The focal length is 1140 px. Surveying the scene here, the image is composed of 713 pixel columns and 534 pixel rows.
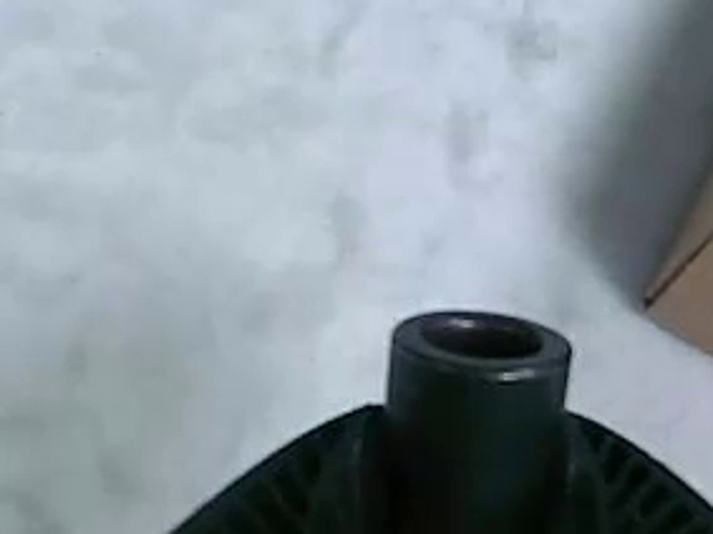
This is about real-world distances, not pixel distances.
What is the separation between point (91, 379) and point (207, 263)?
0.030 metres

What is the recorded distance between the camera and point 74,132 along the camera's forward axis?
0.230 meters

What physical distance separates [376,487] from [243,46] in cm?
13.8

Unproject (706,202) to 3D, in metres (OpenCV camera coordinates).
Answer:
(0.067, -0.012, 0.214)

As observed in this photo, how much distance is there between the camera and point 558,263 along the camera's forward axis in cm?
22.6

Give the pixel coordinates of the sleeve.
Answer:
(469,429)

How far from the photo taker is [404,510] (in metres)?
0.124

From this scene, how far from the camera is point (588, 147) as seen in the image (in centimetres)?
23.8

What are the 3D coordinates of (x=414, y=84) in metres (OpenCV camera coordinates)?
(0.012, -0.039, 0.242)

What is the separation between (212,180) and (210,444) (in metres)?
0.053

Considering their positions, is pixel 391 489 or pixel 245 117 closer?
pixel 391 489

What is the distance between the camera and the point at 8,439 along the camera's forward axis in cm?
20.3

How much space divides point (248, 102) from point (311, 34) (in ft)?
0.072

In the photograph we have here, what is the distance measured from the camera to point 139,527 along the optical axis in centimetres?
19.8

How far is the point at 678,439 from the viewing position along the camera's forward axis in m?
0.212

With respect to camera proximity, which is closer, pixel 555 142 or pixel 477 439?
pixel 477 439

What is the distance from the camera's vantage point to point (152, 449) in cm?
20.5
